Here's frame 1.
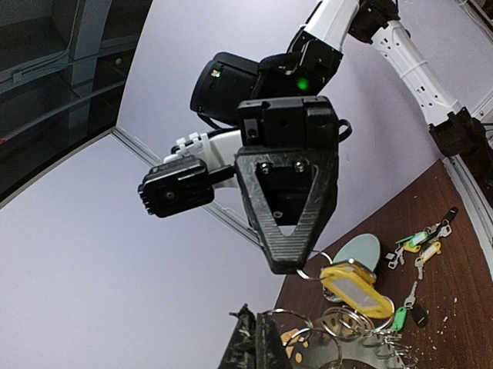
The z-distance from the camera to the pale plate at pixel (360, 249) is 623 mm.
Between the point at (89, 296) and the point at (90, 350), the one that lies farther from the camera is the point at (89, 296).
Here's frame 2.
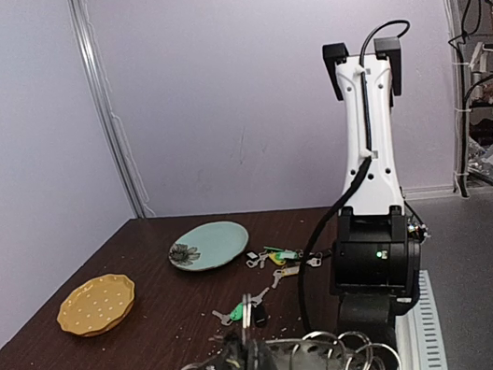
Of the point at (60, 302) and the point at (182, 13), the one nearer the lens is the point at (60, 302).
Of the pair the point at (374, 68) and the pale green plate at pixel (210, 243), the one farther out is the pale green plate at pixel (210, 243).
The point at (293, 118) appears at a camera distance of 800 mm.
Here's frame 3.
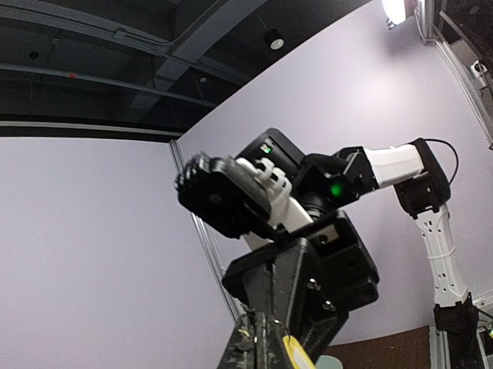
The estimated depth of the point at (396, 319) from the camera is 616 mm.
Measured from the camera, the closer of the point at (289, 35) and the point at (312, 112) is the point at (312, 112).
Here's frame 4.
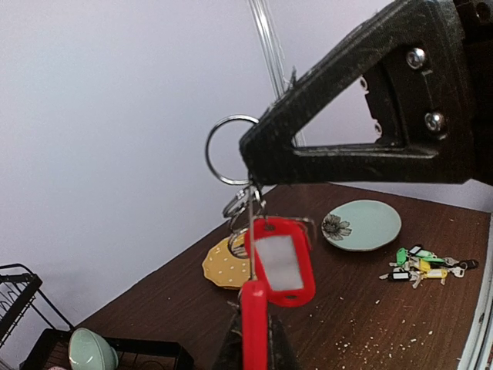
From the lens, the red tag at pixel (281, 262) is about 90 mm away.
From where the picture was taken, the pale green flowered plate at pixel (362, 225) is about 595 mm away.
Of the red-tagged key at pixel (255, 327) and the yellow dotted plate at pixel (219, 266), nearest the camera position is the red-tagged key.
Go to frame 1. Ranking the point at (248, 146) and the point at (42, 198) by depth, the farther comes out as the point at (42, 198).
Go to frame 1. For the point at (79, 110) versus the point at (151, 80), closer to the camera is the point at (151, 80).
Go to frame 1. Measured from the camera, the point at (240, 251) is 962 mm away.
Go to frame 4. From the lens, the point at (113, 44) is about 500 mm away.
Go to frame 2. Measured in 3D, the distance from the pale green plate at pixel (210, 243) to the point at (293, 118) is 382 mm.
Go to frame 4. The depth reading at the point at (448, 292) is 358 mm.
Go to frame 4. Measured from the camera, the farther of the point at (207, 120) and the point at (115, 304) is the point at (207, 120).
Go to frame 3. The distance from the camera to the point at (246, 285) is 159 mm.
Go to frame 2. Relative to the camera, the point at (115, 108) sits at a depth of 939 mm.
